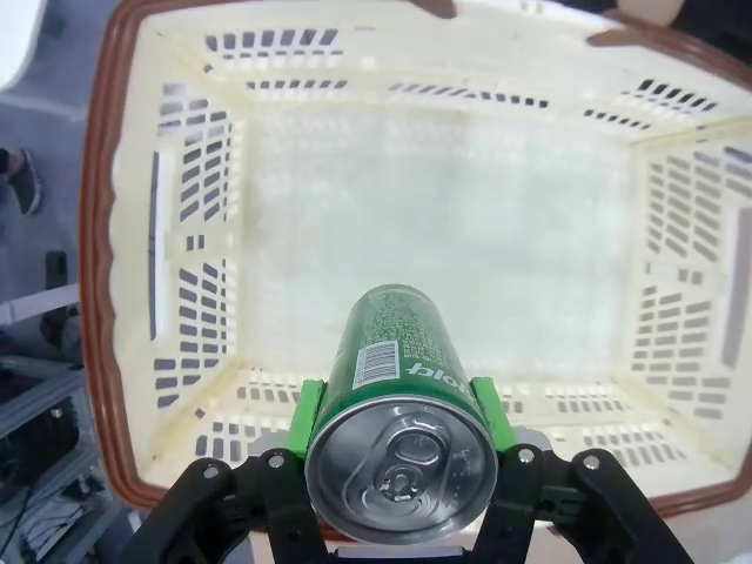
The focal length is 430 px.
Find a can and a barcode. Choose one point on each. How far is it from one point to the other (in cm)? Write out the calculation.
Can: pixel (401, 458), depth ≈ 10.4 cm
Barcode: pixel (377, 364), depth ≈ 12.1 cm
Gap across the image ≈ 2.3 cm
Depth gap = 12.1 - 10.4 = 1.7 cm
Distance = √(gap across the image² + depth gap²) = √(2.3² + 1.7²) = 2.9 cm
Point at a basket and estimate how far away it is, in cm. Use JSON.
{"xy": [536, 163], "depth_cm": 34.1}
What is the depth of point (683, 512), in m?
0.172
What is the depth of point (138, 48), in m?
0.153
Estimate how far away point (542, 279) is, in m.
0.356
